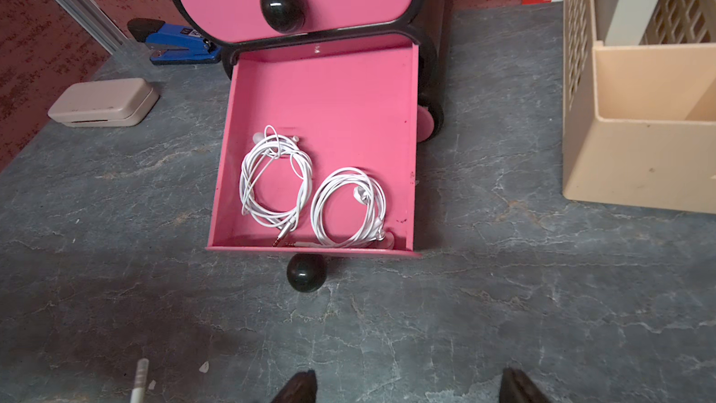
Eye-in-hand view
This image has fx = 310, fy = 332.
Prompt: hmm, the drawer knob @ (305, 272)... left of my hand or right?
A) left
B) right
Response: A

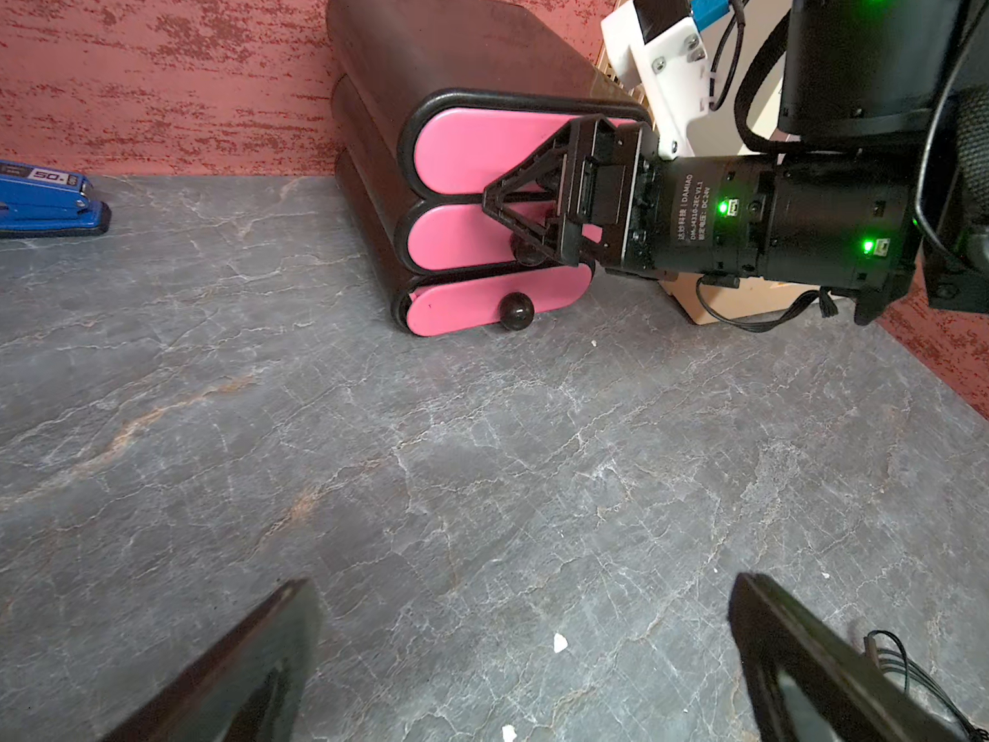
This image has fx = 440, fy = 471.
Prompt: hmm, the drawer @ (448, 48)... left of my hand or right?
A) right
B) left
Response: B

